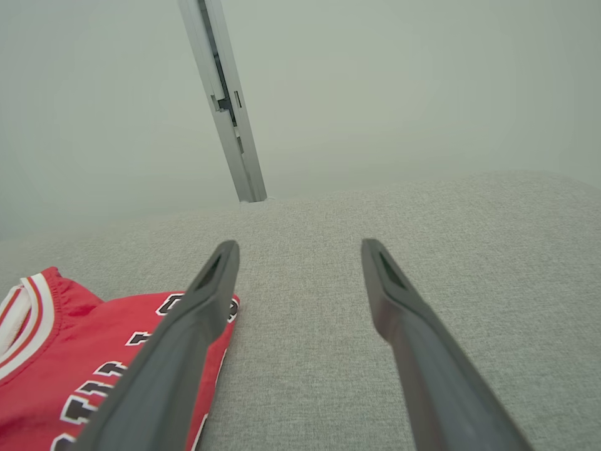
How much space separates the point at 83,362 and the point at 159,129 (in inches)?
24.79

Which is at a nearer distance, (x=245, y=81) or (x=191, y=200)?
(x=245, y=81)

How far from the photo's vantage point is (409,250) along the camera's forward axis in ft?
0.99

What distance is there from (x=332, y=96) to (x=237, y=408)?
615mm

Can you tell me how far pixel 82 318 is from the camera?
24.1 cm

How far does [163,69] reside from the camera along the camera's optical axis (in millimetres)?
639

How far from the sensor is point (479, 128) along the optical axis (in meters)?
0.68

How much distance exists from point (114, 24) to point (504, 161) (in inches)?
35.12

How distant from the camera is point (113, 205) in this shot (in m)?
0.82

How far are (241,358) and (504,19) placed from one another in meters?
0.74

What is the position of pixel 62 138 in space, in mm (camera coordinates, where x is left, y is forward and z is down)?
(589, 726, -215)

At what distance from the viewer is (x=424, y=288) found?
0.847 feet

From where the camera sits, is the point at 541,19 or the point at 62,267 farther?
the point at 541,19

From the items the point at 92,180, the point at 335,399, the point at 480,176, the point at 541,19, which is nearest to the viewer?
the point at 335,399

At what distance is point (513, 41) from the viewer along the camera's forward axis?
1.942 ft

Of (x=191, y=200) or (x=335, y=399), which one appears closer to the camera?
(x=335, y=399)

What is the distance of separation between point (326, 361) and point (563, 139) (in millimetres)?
785

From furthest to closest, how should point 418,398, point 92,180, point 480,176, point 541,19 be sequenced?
point 92,180 > point 541,19 > point 480,176 > point 418,398

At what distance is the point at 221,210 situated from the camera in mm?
452

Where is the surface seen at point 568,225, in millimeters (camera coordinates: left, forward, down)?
(-264, 307, 0)

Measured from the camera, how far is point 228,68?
638 mm

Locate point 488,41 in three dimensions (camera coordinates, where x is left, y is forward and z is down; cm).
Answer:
(-36.4, 59.5, -35.6)

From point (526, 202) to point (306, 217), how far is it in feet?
0.82
